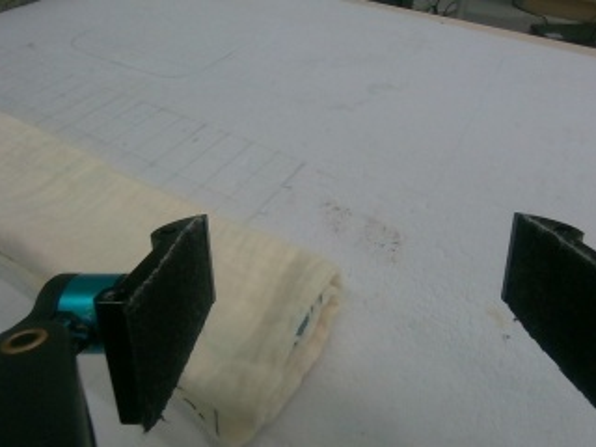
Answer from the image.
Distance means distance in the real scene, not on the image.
What is the direct line distance between point column 479, row 187 and point column 328, row 304?
~11.9 cm

Range to point column 328, row 304?
~17.3 cm

Which is closer: point column 479, row 187, point column 516, row 421?
point column 516, row 421

Camera-to-point column 2, row 161 range?
~22.1 cm

What's the range from the camera to point column 552, row 192?
~22.3 cm

From where this photo was taken, how far away is point column 215, row 66?
~33.2 cm

